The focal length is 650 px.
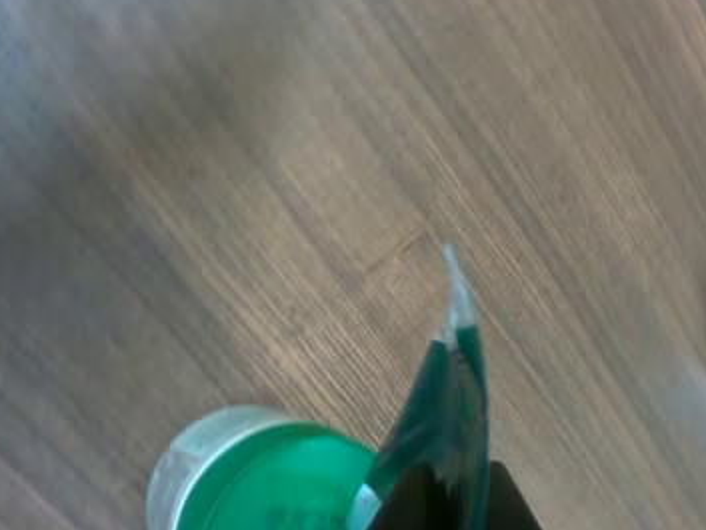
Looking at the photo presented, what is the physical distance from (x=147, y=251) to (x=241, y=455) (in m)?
0.100

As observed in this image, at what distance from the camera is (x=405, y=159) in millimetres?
310

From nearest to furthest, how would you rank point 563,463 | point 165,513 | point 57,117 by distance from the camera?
1. point 165,513
2. point 57,117
3. point 563,463

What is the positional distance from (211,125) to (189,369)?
97mm

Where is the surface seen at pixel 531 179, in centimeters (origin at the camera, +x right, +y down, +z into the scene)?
(9.6, -4.6, 34.1)

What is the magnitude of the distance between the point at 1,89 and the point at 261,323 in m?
0.122

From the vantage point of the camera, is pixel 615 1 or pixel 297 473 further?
pixel 615 1

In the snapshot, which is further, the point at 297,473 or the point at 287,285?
the point at 287,285

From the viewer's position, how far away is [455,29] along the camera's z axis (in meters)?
0.329

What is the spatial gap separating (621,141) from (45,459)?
32.9 cm

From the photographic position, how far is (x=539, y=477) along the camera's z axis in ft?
1.072

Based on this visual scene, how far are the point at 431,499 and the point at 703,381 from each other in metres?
0.377

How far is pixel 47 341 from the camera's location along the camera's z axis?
0.800ft

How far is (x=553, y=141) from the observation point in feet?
1.150

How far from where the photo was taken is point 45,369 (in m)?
0.243

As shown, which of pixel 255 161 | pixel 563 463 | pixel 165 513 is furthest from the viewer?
pixel 563 463

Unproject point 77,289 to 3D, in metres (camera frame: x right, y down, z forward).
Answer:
(-0.096, 0.009, 0.249)

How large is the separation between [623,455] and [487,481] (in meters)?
0.313

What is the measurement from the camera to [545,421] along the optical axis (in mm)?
331

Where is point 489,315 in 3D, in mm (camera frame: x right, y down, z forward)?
(69, 25, 322)

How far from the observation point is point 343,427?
0.285m

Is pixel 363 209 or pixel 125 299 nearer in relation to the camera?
pixel 125 299

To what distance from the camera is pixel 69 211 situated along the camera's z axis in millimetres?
250
